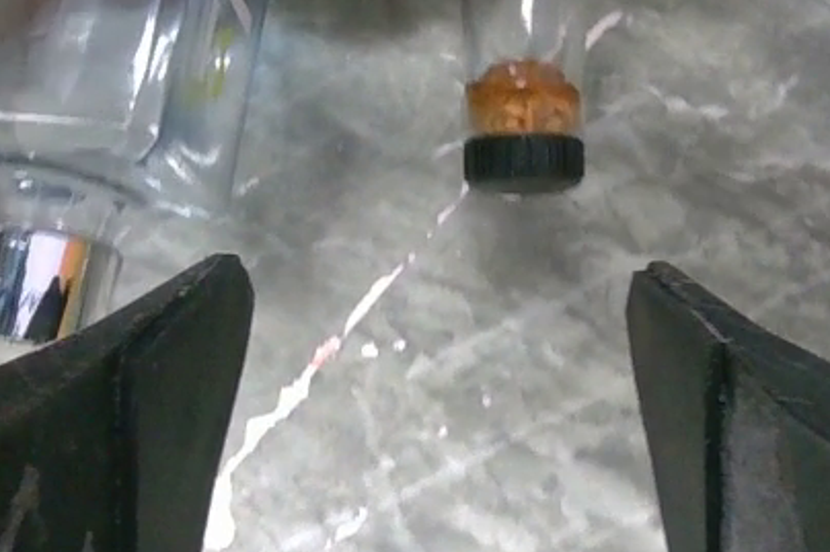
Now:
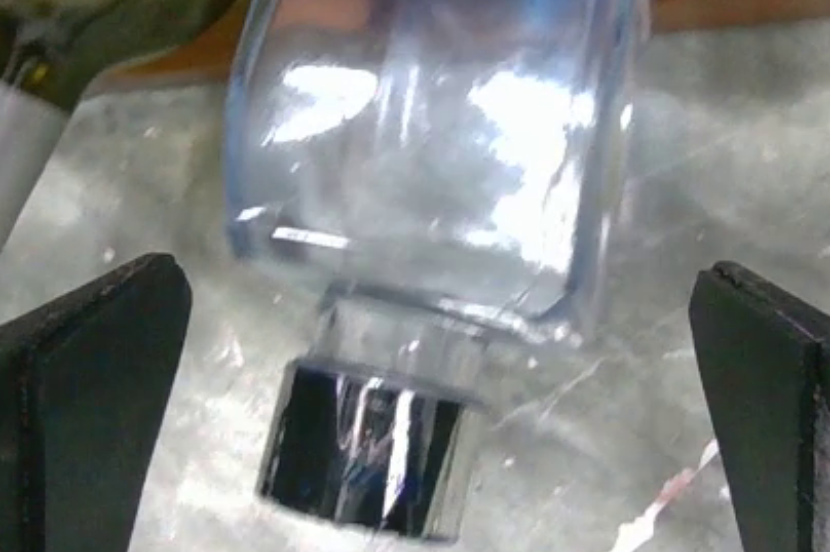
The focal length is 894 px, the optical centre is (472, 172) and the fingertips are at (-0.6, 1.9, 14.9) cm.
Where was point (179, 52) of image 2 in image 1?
out of view
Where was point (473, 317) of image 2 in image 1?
[96, 176]
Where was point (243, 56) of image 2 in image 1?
out of view
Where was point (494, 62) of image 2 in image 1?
out of view
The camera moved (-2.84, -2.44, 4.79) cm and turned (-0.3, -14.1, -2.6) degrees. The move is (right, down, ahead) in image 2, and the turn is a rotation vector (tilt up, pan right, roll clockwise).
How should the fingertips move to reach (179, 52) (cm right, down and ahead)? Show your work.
In image 1: out of view, so can't triangulate
Depth ≈ 23.0 cm
Right of the camera = (x - centre x) × depth / focal length = (179 - 472) × 23.0 / 894 = -7.5 cm
Down from the camera = (y - centre y) × depth / focal length = (52 - 172) × 23.0 / 894 = -3.1 cm
Offset = (right, down, depth) - fingertips = (-7.5, -3.1, 23.0) - (-0.6, 1.9, 14.9) = (-6.9, -5.0, 8.1) cm
Between the fingers? no
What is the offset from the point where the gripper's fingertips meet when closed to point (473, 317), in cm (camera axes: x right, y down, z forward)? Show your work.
In image 1: (96, 176)
Lens distortion: small
With the camera's turn undone = (96, 176) rotated by (0.3, 14.1, 2.6) degrees = (335, 160)
Parallax in y = 160 - 317 = -157 px
Pixels from centre = 160 - 172 = -12 px
Depth = (focal length × move down - pixels from centre × move ahead) / parallax = (894 × (-2.44) - (-12) × 4.79) / (-157) = (-2181.36 - (-57.48)) / (-157) = -2123.88 / (-157) = 13.5 cm
Right of the camera = (x - centre x) × depth / focal length = (473 - 472) × 13.5 / 894 = 0.0 cm
Down from the camera = (y - centre y) × depth / focal length = (317 - 172) × 13.5 / 894 = 2.2 cm
Offset = (right, down, depth) - fingertips = (0.0, 2.2, 13.5) - (-0.6, 1.9, 14.9) = (0.6, 0.3, -1.4) cm
Between the fingers? yes
